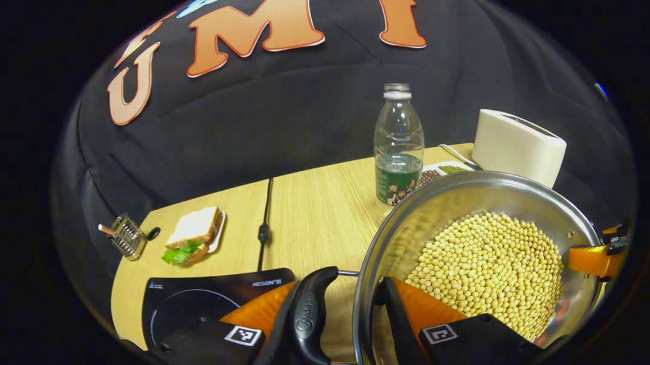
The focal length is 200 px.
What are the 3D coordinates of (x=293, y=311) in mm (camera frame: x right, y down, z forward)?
(-20, 85, 88)

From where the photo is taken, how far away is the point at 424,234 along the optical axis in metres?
0.172

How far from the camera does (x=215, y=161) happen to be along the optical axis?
19.51 inches

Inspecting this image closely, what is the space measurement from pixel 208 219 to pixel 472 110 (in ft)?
2.855

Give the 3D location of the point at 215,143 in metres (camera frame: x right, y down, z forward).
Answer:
(-0.303, -0.129, 0.464)

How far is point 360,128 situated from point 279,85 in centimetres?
25.5

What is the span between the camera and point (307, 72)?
0.398m

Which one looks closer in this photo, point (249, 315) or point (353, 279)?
point (249, 315)

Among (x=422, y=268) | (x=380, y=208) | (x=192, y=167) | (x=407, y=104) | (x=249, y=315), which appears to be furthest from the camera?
(x=192, y=167)

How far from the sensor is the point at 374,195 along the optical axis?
0.366 m

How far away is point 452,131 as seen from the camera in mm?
552

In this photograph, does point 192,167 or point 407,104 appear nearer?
point 407,104

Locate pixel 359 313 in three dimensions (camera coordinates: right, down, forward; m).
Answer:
(0.019, 0.087, 0.087)

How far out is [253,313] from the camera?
82 millimetres

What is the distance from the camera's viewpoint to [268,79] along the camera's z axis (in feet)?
1.294

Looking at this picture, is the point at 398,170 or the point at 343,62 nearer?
the point at 398,170

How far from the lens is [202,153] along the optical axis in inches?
18.57

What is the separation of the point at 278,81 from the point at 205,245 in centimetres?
43.4

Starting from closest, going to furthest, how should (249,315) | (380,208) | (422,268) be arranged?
(249,315) → (422,268) → (380,208)

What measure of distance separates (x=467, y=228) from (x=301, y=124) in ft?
1.474

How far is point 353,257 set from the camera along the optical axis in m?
0.249

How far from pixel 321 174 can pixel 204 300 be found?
0.395 metres

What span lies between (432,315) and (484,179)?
0.598 feet
